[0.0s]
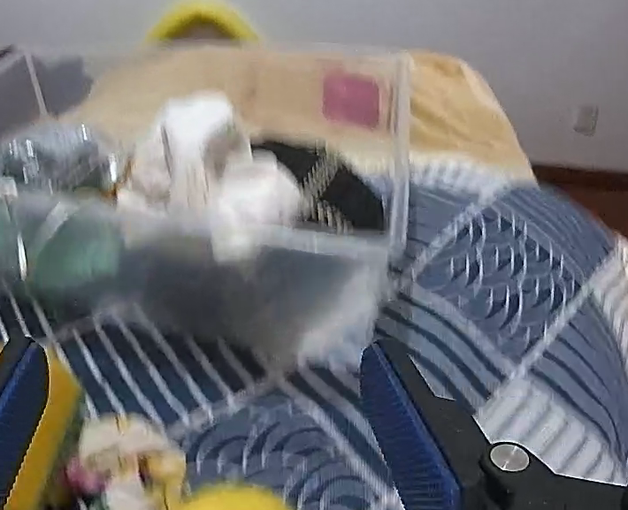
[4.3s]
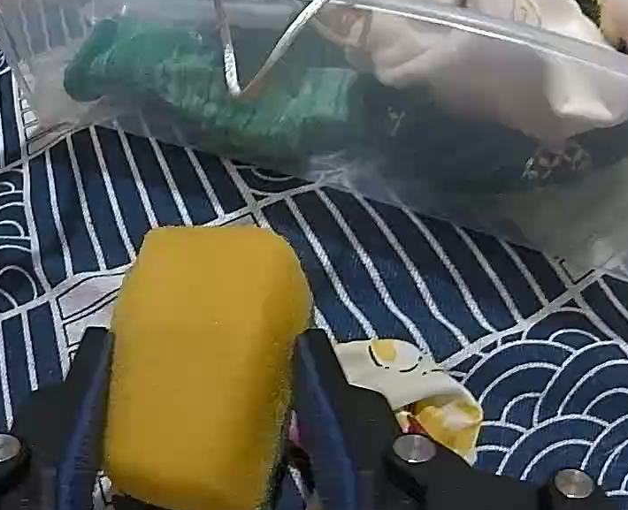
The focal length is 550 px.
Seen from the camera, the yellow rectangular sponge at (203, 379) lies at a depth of 10.2 cm.
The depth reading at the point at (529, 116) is 12.5 cm.
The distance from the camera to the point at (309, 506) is 12.3 cm.
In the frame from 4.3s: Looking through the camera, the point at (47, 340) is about 15.4 cm away.
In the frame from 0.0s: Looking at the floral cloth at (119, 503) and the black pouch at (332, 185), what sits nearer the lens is the floral cloth.
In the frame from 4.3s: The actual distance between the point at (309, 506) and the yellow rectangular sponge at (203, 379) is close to 4.7 cm.
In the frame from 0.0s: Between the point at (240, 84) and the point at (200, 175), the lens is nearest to the point at (200, 175).
